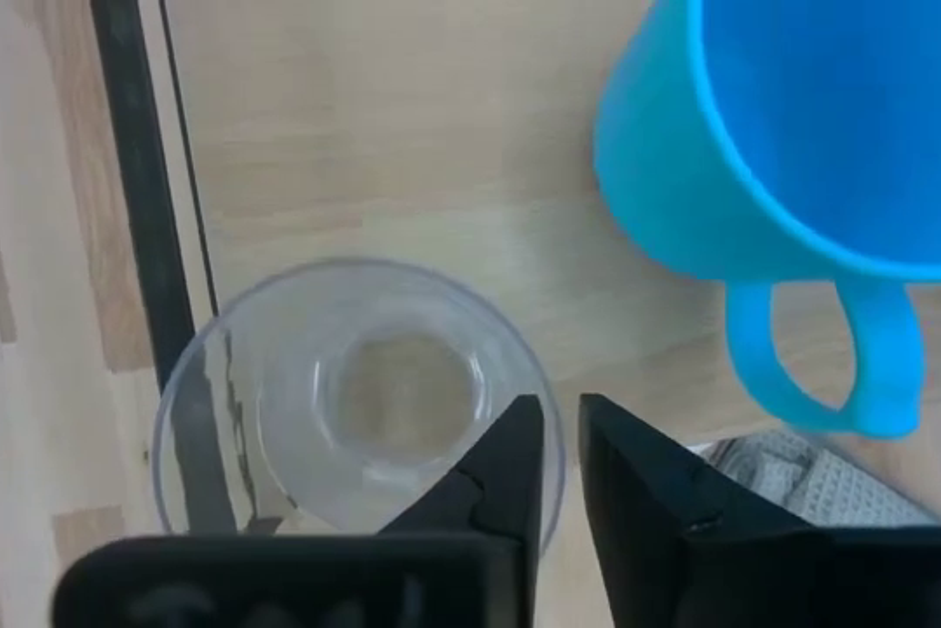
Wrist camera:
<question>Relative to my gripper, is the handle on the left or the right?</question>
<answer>right</answer>
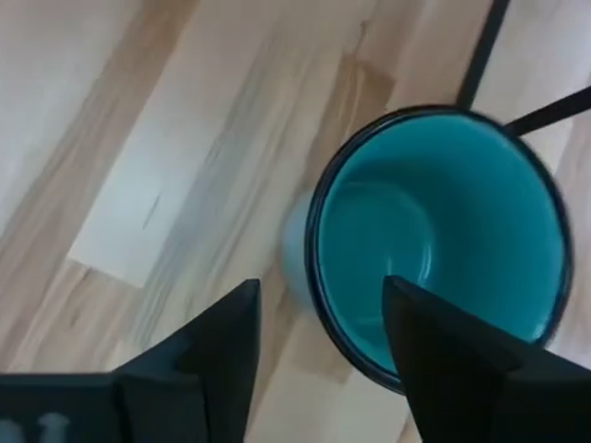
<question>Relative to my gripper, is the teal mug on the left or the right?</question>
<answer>right</answer>
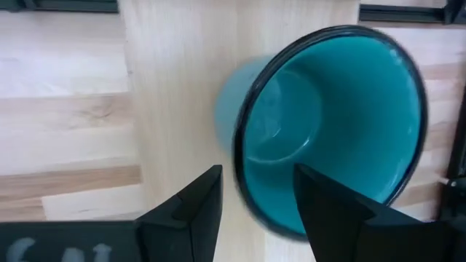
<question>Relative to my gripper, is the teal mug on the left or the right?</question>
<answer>right</answer>
